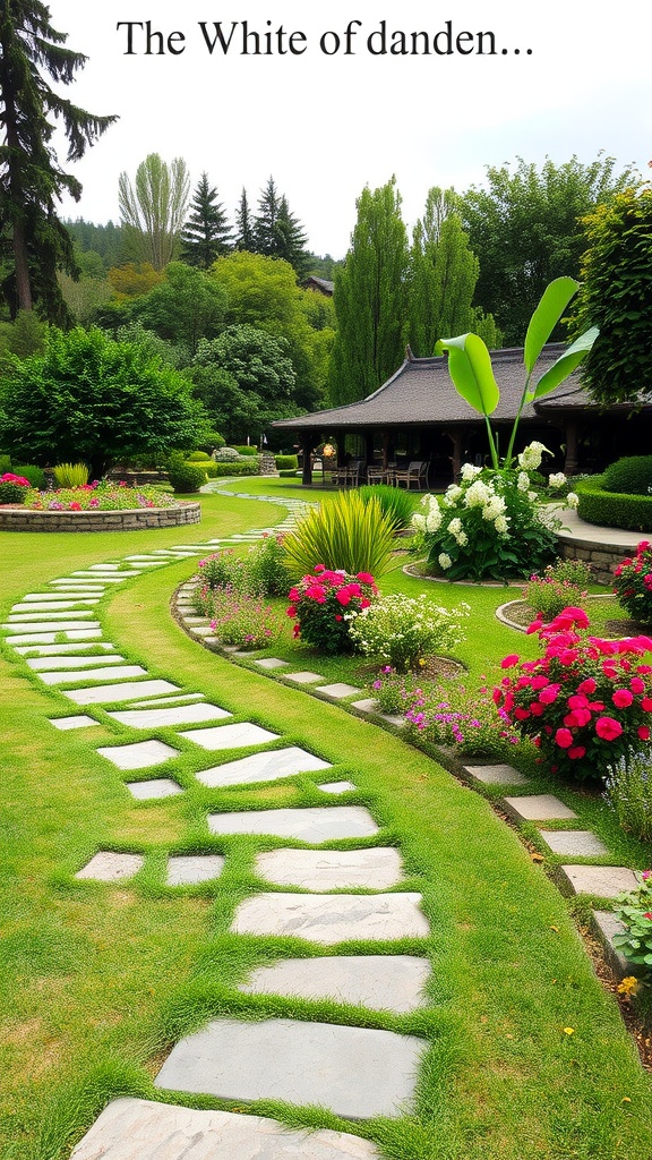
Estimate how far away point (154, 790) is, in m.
3.51
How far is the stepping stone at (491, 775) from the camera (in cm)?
365.6
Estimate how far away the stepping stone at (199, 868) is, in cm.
280.3
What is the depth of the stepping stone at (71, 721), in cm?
441.4
